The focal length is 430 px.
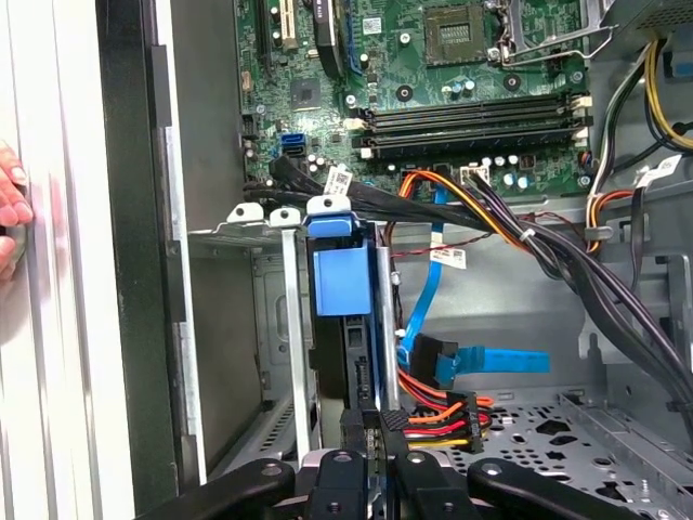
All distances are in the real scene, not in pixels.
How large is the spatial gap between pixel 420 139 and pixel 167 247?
0.196 metres

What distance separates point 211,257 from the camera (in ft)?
0.810

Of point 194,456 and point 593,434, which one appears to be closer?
point 194,456

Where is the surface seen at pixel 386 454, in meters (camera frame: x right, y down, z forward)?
(0.012, 0.056, 0.127)

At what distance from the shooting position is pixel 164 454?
0.162 metres

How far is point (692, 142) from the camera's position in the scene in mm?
254

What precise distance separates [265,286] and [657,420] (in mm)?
267

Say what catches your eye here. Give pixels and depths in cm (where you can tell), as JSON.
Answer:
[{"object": "flat blue data cable", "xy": [478, 360]}, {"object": "motherboard", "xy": [433, 65], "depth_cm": 30.3}, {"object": "metal drive cage", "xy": [291, 326], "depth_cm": 17.6}, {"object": "disk", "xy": [344, 315], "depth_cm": 17.5}]

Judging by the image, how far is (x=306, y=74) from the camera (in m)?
0.313

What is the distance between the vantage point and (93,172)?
1.151 feet

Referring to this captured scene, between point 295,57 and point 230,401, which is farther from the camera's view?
point 295,57

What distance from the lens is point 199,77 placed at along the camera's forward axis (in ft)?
0.773

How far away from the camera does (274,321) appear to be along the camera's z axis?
0.332 metres

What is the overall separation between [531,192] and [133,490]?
0.288 m

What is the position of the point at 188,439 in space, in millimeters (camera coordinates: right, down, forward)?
(-61, 68, 168)

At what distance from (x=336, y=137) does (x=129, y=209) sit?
0.180 metres

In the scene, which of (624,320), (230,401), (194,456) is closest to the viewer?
(194,456)

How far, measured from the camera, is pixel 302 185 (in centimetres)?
25.4
